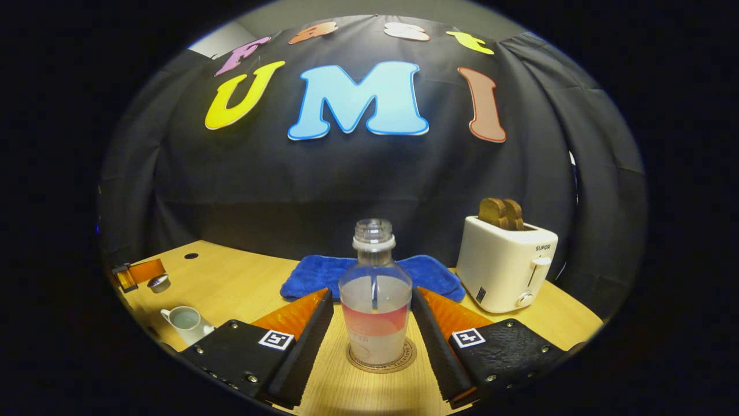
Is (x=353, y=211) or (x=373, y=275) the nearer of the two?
(x=373, y=275)

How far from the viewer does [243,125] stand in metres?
0.393

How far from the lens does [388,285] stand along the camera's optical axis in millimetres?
118

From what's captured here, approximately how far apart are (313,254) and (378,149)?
0.343m

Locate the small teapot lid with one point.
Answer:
(158, 283)

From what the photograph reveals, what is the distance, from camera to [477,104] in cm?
37.3

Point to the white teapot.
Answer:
[185,320]

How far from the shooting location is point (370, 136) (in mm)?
398

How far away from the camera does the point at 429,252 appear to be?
0.439 metres

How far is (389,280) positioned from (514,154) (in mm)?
547

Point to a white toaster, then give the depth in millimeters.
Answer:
(508, 266), 198 millimeters

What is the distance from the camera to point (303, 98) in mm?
383

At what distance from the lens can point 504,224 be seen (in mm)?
252

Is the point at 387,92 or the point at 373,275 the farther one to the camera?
the point at 387,92

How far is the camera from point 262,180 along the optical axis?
1.383 feet

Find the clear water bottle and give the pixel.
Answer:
[376, 300]

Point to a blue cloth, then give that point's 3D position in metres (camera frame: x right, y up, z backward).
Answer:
[311, 275], at (-0.120, -0.143, -0.339)

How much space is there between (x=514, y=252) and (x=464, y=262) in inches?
6.33

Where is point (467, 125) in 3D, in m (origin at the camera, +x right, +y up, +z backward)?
(0.257, 0.265, -0.385)

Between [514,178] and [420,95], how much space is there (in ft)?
1.213

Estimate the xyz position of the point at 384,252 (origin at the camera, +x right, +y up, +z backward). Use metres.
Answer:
(0.010, -0.031, -0.122)

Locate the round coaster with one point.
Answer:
[404, 359]

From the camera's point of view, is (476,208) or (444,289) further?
(476,208)
